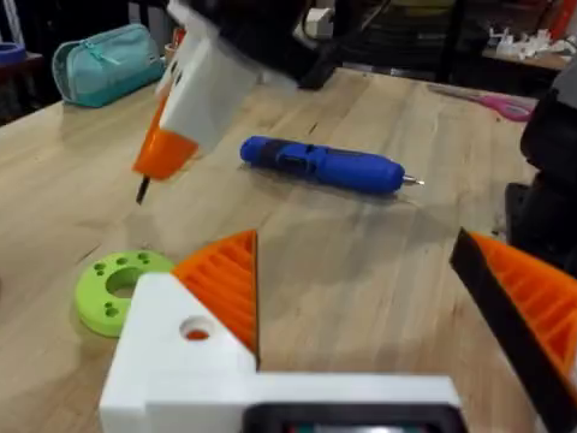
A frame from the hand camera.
As far as I can tell, point (x=310, y=217) is 0.492 metres from the camera.
As far as I can tell, point (x=284, y=55) is 0.221 metres from the camera.
As far as I can tell, point (x=545, y=125) is 0.392 metres from the camera.
As far as I can tell, point (x=101, y=46) is 0.712 metres from the camera.
As far as I can tell, point (x=272, y=45) is 0.216 metres from the camera.
As far as I can tell, point (x=315, y=395) is 0.091 metres from the camera.
The range from the camera to point (x=450, y=27) is 1.682 metres.
The direct distance between point (x=315, y=395) and point (x=272, y=45) works out to 0.175 metres.
